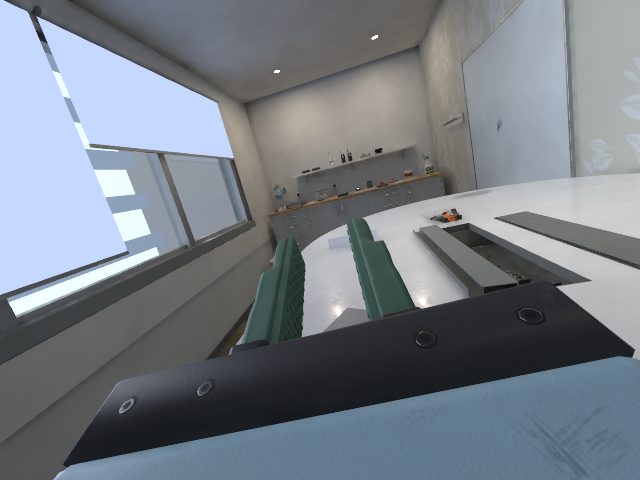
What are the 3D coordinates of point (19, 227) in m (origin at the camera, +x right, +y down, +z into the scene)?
(-1.309, -0.054, 1.172)

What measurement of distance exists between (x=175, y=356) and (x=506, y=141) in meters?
2.865

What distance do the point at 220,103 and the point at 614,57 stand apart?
136.10 inches

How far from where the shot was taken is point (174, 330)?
1901 mm

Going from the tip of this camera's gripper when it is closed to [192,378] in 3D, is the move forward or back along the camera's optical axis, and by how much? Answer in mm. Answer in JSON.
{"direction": "back", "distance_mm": 87}

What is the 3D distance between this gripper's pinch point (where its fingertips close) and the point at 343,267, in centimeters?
74.3

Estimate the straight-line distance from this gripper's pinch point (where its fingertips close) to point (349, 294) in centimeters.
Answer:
54.7

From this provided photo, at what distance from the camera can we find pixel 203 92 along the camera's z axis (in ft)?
9.483

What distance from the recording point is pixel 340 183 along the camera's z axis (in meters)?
4.221

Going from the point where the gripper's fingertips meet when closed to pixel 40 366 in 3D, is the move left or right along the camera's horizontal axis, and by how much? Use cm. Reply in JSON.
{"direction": "left", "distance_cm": 118.2}

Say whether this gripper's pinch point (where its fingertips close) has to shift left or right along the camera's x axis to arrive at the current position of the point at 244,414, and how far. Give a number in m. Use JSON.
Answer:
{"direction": "left", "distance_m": 0.018}

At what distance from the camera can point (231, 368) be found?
0.065m

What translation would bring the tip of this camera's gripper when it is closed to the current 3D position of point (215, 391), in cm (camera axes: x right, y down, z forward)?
(-2.6, 3.2, -9.2)

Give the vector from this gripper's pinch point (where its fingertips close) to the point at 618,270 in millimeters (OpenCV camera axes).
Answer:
(545, 54, 341)

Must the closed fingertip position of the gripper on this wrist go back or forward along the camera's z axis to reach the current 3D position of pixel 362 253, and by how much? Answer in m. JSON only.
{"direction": "back", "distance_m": 0.040}

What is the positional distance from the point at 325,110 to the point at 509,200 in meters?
3.377

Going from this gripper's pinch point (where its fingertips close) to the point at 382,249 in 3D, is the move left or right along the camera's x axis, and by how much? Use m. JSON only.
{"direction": "right", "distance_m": 0.023}

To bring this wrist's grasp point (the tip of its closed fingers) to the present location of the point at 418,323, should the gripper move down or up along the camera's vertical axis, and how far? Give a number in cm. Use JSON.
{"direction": "down", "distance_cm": 1.6}

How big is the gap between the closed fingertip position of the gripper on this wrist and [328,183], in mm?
4193

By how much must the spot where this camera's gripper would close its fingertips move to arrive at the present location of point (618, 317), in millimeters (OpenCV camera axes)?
(425, 109, 233)
